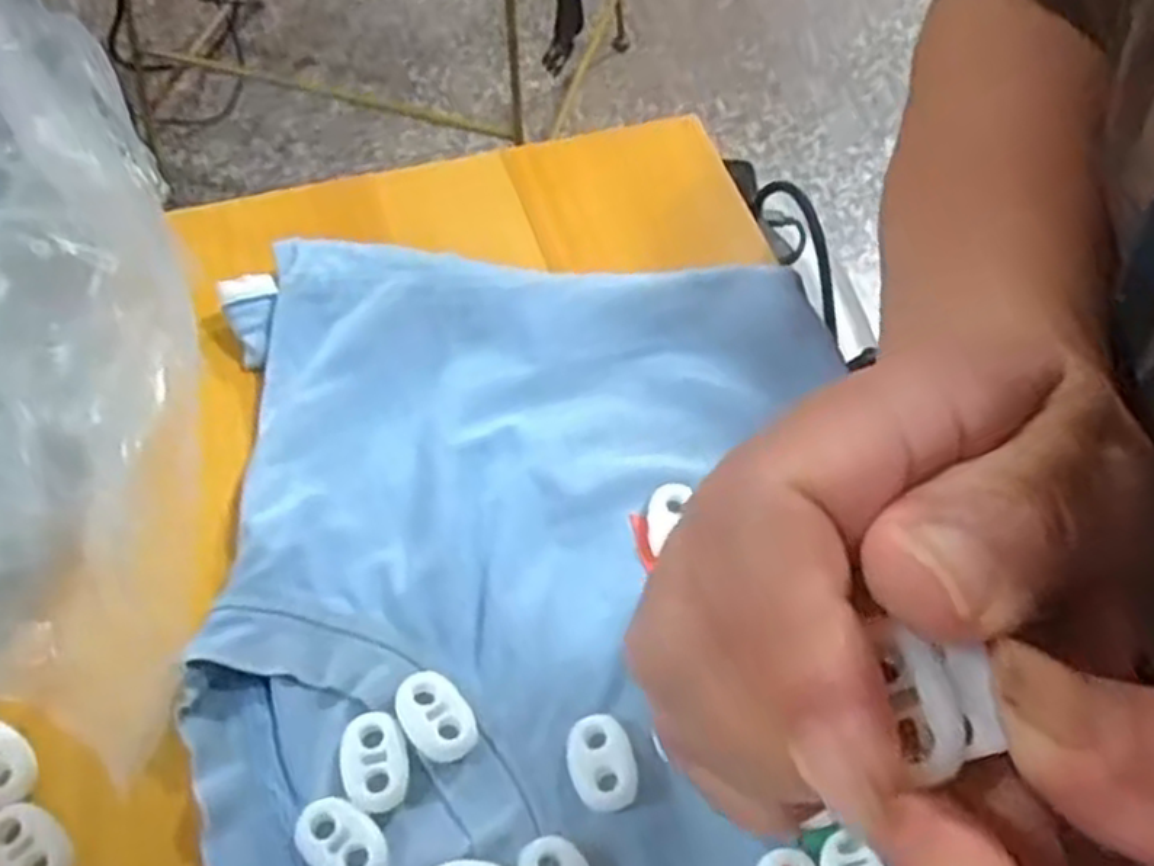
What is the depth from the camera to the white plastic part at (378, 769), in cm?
23.6
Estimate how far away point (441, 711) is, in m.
0.237
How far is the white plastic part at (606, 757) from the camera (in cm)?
23.6
